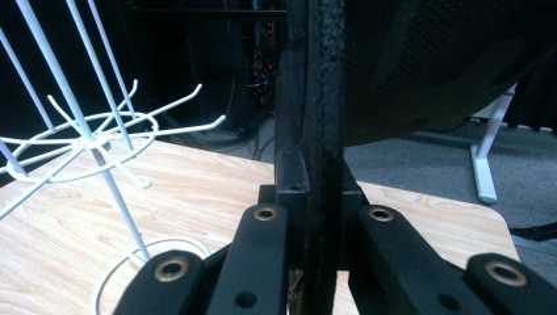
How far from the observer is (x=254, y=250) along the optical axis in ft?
0.199

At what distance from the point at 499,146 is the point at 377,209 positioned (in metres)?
2.039

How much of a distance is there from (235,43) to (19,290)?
1.419 m

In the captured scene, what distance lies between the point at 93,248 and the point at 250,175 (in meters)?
0.257

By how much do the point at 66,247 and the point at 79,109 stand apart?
28.4 cm

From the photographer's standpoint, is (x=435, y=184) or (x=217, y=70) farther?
(x=217, y=70)

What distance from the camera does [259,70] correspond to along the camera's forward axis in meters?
1.980

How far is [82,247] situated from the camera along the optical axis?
39.1 cm

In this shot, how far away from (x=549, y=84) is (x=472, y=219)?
73.60 inches

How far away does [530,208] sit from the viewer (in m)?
1.244

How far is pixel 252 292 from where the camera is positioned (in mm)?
50

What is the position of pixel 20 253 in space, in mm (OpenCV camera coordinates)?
(-351, 132, 387)

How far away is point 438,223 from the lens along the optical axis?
402mm

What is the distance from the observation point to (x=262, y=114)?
2021mm

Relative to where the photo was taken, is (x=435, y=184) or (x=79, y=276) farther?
(x=435, y=184)

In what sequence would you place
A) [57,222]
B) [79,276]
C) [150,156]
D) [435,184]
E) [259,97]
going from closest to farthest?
[79,276] → [57,222] → [150,156] → [435,184] → [259,97]

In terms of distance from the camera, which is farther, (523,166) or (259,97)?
(259,97)

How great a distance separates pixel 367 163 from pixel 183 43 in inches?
46.14

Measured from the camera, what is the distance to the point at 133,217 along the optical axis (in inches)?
17.22

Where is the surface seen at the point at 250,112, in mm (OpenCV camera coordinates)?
(-175, -283, 1802)

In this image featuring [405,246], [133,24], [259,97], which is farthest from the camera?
[259,97]

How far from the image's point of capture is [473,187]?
54.24 inches

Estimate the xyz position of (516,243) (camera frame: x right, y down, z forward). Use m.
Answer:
(0.894, 0.324, 1.060)
